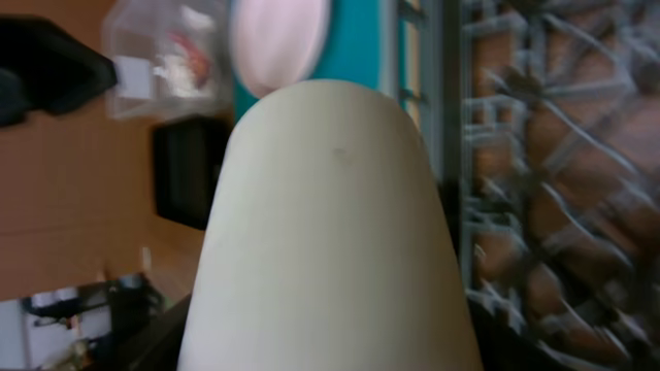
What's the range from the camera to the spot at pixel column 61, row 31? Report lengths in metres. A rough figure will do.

0.22

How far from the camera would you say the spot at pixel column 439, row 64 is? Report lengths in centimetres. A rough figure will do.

22

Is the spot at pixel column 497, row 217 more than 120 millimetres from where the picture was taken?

yes

